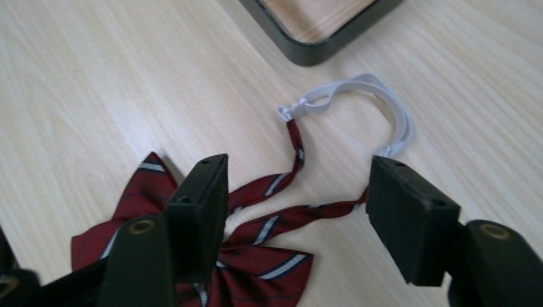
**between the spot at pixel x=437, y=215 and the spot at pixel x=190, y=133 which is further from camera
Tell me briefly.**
That's the spot at pixel x=190, y=133.

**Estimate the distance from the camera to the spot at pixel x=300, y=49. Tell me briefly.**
I'd say 6.3 in.

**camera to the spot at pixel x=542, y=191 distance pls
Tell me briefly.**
6.4 in.

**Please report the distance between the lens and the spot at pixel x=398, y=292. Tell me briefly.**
Roughly 6.4 in from the viewpoint.

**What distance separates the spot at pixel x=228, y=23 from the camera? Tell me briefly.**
It's about 7.7 in away.

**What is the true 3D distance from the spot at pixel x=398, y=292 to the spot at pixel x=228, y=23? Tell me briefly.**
I'd say 8.1 in.

